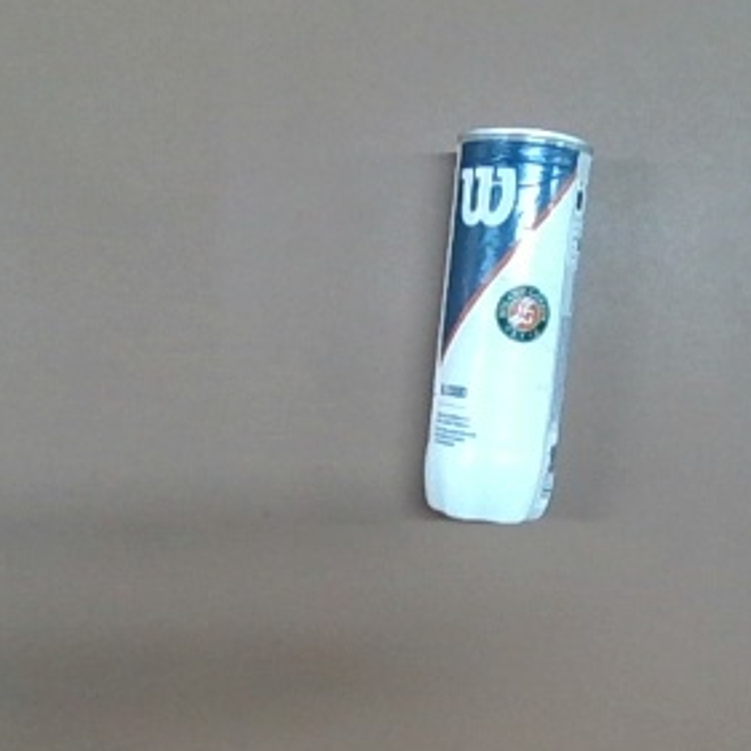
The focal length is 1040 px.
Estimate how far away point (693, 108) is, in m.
0.598
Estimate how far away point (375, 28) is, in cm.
59.3
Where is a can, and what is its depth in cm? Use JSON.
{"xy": [519, 191], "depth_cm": 54.2}
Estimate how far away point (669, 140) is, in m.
0.602
